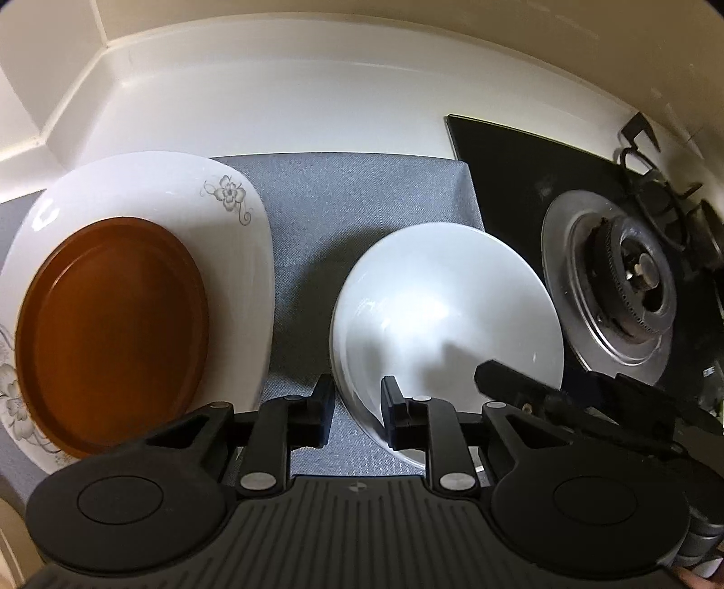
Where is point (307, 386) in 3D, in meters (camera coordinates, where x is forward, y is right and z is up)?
(0.188, -0.030, -0.048)

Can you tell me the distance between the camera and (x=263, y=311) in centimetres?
17.1

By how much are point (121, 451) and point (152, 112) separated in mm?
310

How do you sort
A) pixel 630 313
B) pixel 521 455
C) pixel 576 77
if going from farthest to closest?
pixel 576 77, pixel 630 313, pixel 521 455

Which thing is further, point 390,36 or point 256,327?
point 390,36

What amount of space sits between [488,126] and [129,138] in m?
0.339

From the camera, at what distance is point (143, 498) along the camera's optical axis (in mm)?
48

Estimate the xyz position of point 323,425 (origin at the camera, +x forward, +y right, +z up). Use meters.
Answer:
(0.098, -0.011, -0.037)

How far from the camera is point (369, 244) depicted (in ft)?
0.717

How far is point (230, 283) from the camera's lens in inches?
6.98

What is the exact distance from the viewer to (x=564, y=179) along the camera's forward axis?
0.280 meters

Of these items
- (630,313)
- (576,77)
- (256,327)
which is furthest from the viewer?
(576,77)

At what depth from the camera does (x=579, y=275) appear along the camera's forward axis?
0.236 meters

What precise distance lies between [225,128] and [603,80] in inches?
18.14

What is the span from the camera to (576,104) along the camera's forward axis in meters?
0.317

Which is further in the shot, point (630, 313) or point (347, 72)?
point (347, 72)

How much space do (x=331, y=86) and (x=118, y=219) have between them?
0.220 m

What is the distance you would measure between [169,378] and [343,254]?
130mm

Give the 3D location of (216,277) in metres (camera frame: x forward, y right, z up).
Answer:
(0.178, -0.081, 0.014)

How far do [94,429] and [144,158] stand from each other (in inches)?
6.77

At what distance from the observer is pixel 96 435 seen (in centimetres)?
14.1

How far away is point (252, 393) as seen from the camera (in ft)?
0.516

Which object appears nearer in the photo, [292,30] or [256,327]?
[256,327]
